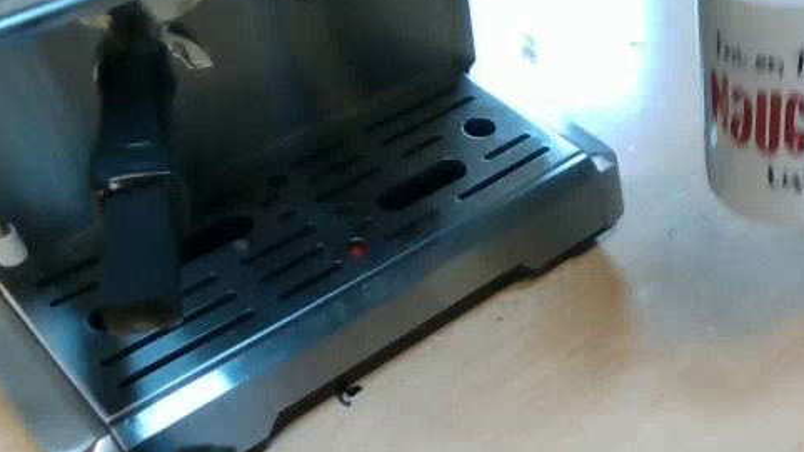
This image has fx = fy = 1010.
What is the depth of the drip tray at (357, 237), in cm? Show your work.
True span: about 29.2 cm
Opposite edges: (78, 389), (595, 140)
Span in the image = sqrt((595 - 78)^2 + (389 - 140)^2) = 574 px
Depth = focal length * true span / span in the image = 1010 * 29.2 / 574 = 51.4 cm
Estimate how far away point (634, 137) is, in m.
0.659
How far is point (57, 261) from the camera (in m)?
0.472
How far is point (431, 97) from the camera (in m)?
0.581
